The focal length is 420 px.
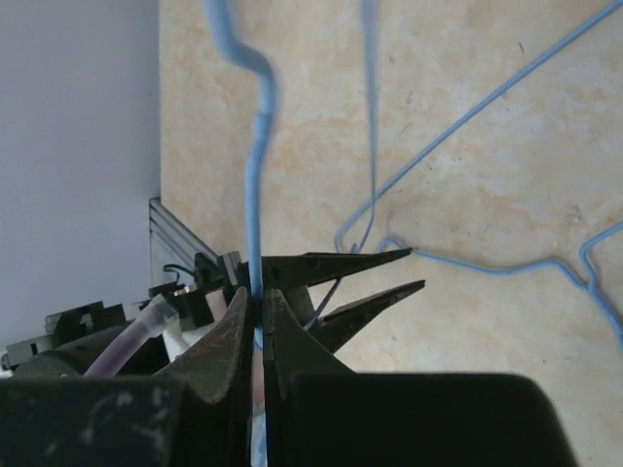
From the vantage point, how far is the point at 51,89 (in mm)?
643

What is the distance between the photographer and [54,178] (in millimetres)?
704

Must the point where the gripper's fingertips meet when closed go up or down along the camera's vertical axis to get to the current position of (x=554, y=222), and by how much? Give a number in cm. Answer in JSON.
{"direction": "up", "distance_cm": 2.9}

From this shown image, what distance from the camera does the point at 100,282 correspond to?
852mm

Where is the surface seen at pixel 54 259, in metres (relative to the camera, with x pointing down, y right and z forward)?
(0.050, -0.495, 0.765)

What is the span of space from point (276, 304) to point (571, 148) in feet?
0.830

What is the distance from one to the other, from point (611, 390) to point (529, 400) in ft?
1.099

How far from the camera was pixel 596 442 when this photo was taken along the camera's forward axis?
31.2 centimetres

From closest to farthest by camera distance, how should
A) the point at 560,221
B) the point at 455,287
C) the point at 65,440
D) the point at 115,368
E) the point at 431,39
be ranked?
the point at 65,440, the point at 115,368, the point at 560,221, the point at 431,39, the point at 455,287

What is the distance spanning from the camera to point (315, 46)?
42.8 cm

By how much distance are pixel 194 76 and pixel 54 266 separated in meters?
0.466

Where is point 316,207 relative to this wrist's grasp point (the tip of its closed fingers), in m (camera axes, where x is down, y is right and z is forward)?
(-0.050, 0.022, 0.329)

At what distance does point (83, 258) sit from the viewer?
0.804 metres

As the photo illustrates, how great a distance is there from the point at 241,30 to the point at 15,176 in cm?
46.4

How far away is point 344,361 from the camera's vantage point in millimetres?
498

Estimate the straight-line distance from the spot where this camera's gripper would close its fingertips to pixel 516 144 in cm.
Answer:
24.3

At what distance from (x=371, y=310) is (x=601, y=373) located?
0.170 meters

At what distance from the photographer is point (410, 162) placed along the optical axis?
14.80 inches

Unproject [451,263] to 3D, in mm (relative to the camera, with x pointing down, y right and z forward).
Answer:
(25, 117, 368)

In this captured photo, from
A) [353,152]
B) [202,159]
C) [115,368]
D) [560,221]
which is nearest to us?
[115,368]

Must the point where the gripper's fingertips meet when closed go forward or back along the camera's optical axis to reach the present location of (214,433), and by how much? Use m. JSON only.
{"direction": "back", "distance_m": 0.103}

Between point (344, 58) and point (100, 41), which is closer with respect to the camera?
point (344, 58)

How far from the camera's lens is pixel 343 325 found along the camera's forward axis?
9.95 inches

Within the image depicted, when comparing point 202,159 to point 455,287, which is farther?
point 202,159

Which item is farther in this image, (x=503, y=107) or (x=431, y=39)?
(x=431, y=39)

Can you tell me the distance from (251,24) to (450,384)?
0.534m

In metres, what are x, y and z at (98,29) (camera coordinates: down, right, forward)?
(-0.331, -0.345, 0.652)
